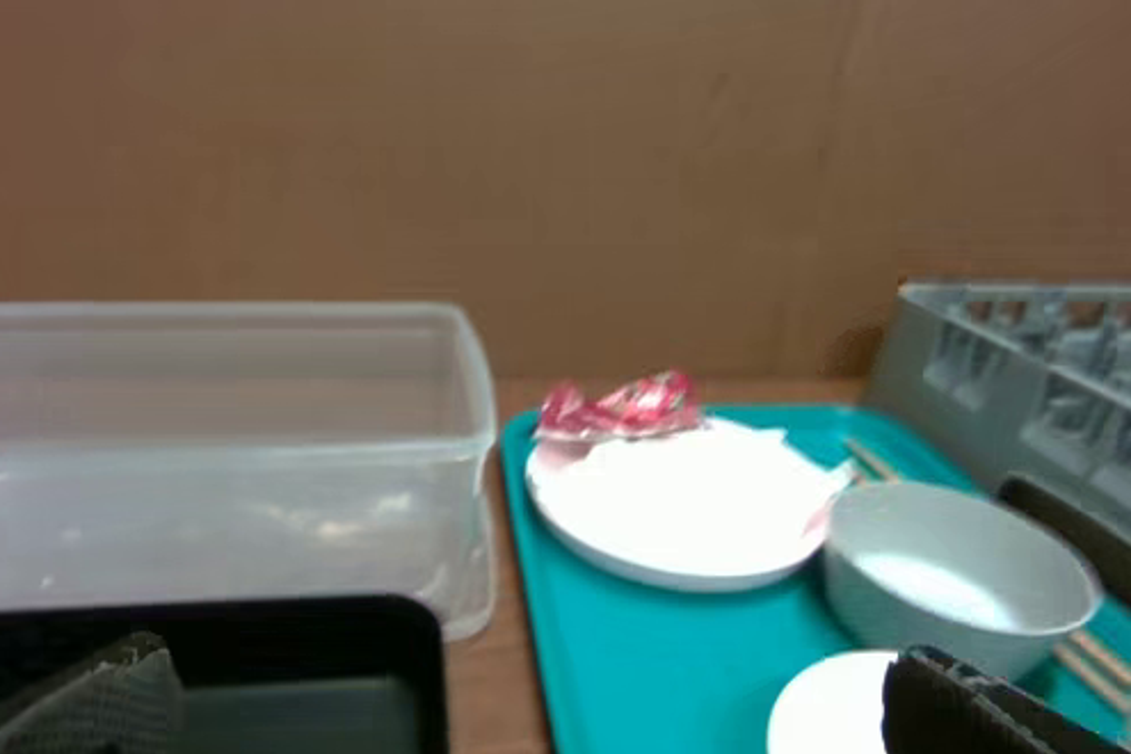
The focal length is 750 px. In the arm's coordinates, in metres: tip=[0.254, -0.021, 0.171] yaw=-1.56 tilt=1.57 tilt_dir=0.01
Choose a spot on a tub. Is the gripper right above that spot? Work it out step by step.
Tub: pixel (147, 467)
Going straight down, the gripper lands: below the image
Error right in the image ≈ -0.146 m
Error up in the image ≈ 0.179 m
Image right, in the arm's axes = (cos(yaw), sin(yaw)) = (cos(-1.56), sin(-1.56)) = (0.011, -1.000)
Image up, in the arm's axes = (-sin(yaw), cos(yaw)) = (1.000, 0.011)
Move = error right · image right + error up · image up = -0.146 · (0.011, -1.000) + 0.179 · (1.000, 0.011) = (0.177, 0.148) m
New position = tip + move = (0.254, -0.021) + (0.177, 0.148) = (0.431, 0.127) m
Distance to move = √(0.177² + 0.148²) = 0.231 m
Lined up (within 0.02 m)? 0.231 ≥ 0.02, so no
